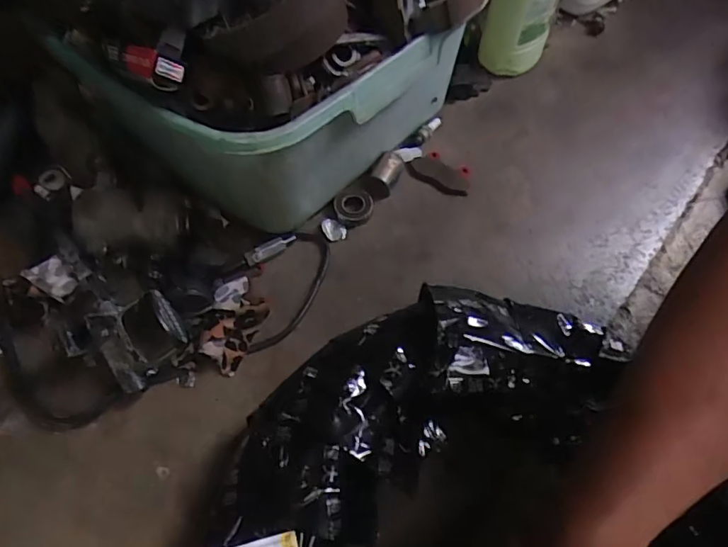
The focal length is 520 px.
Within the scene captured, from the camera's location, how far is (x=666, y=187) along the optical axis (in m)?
0.59

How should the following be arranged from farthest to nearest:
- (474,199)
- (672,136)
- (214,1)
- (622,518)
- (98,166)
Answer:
(672,136) → (474,199) → (98,166) → (214,1) → (622,518)

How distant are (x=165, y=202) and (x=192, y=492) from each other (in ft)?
0.86

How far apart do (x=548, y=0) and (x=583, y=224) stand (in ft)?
0.90

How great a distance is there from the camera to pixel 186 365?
45.5cm

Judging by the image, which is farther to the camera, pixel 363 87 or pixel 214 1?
pixel 363 87

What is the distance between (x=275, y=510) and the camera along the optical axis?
0.31 m

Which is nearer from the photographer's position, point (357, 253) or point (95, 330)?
point (95, 330)

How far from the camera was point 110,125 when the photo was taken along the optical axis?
51.3 centimetres

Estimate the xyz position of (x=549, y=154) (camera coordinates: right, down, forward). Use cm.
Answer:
(22.0, -14.1, 61.2)

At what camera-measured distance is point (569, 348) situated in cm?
39.2

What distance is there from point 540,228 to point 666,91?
0.33 metres

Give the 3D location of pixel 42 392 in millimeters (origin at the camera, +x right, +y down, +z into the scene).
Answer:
(-276, 102, 442)

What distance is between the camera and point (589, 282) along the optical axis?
51.7 cm

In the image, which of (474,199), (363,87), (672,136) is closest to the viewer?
(363,87)

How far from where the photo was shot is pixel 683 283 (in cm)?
28.1

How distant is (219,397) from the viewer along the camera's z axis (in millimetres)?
448

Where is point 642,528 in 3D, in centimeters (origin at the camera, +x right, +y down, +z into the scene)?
(14.2, 13.1, 26.4)

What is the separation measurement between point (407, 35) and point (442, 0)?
0.04 metres

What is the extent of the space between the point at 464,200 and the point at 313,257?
0.18 m

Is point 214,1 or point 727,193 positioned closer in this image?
point 214,1

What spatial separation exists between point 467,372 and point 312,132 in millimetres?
215

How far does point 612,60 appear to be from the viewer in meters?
0.73
